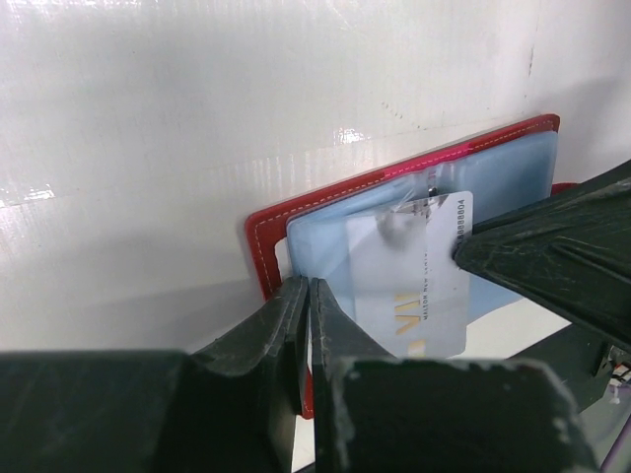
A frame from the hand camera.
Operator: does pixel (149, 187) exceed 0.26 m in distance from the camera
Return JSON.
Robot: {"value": false}
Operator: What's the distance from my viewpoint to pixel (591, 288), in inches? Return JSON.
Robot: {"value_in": 5}
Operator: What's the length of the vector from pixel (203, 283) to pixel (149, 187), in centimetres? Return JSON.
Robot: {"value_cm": 4}
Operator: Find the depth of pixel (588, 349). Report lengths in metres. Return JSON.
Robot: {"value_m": 0.33}
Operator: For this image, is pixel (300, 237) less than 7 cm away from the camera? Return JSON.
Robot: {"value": false}
